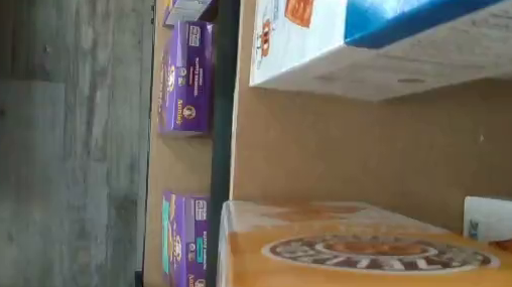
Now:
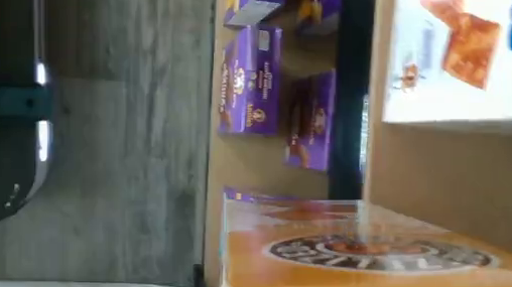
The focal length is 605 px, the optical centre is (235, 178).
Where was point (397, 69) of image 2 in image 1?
[259, 28]
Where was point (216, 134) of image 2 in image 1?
[156, 136]
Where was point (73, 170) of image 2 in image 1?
[7, 174]
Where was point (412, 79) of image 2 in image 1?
[267, 34]
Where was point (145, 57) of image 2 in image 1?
[85, 58]
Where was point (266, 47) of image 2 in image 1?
[197, 43]
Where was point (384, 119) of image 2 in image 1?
[251, 83]
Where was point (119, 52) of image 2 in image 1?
[57, 53]
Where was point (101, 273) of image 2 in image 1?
[37, 281]
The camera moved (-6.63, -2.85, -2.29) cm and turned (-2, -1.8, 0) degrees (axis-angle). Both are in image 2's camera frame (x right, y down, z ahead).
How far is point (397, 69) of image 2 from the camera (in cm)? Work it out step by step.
Match in image 1: (259, 28)
Lens distortion: small
With the camera's turn undone = (259, 28) rotated by (2, 1.8, 0) degrees = (278, 5)
Parallax in x = 278 - 397 = -119 px
Pixels from centre = 278 - 235 = 43 px
Depth = (focal length * move right - pixels from centre * move ahead) / parallax = (605 * (-6.63) - 43 * (-2.29)) / (-119) = (-4011.15 - (-98.47)) / (-119) = -3912.68 / (-119) = 32.9 cm
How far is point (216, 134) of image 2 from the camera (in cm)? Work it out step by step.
Match in image 1: (156, 136)
Lens distortion: small
With the camera's turn undone = (156, 136) rotated by (2, 1.8, 0) degrees = (175, 115)
Parallax in x = 175 - 216 = -41 px
Pixels from centre = 175 - 235 = -60 px
Depth = (focal length * move right - pixels from centre * move ahead) / parallax = (605 * (-6.63) - (-60) * (-2.29)) / (-41) = (-4011.15 - 137.4) / (-41) = -4148.55 / (-41) = 101.2 cm
